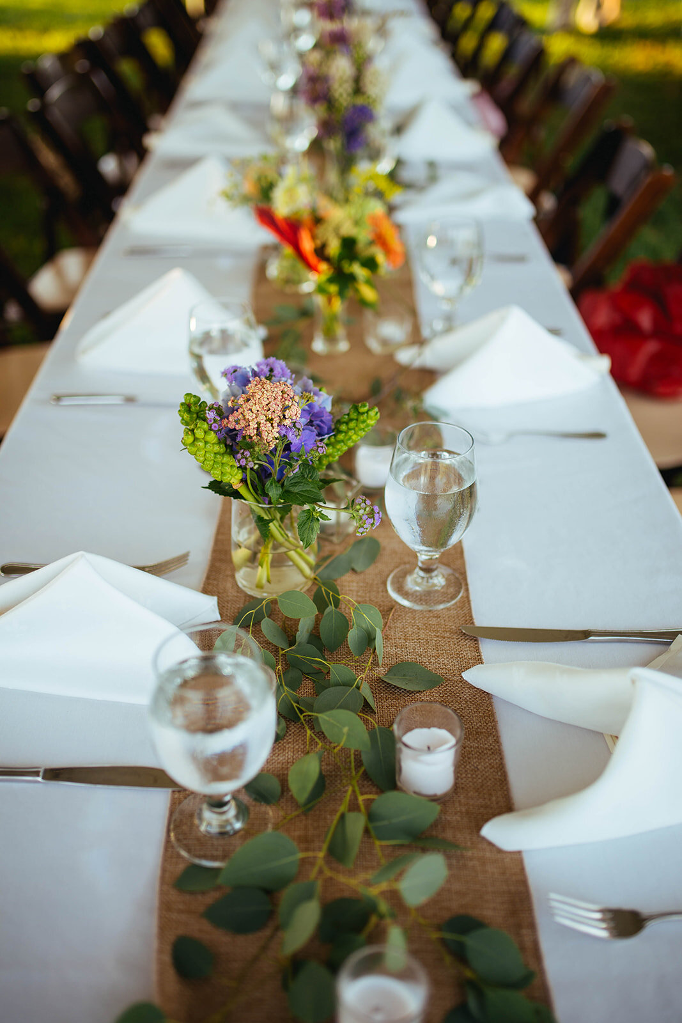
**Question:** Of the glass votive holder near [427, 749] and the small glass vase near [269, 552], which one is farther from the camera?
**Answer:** Depth comparison of the small glass vase near [269, 552] and the glass votive holder near [427, 749]: the farther is the small glass vase.

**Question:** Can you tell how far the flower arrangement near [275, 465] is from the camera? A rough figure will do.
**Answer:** The distance from the camera to the flower arrangement near [275, 465] is 92 centimetres.

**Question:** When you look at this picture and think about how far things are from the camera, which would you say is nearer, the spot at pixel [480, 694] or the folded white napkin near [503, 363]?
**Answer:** Between the spot at pixel [480, 694] and the folded white napkin near [503, 363], the one more in the foreground is the spot at pixel [480, 694].

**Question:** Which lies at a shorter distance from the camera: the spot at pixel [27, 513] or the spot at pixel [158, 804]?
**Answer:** Out of the spot at pixel [27, 513] and the spot at pixel [158, 804], closest to the camera is the spot at pixel [158, 804].

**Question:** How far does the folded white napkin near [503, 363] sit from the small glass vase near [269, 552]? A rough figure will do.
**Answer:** Taking depth into account, the small glass vase near [269, 552] and the folded white napkin near [503, 363] are 43 centimetres apart.

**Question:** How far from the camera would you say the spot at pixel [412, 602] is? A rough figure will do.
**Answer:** In camera coordinates, the spot at pixel [412, 602] has a depth of 105 centimetres.

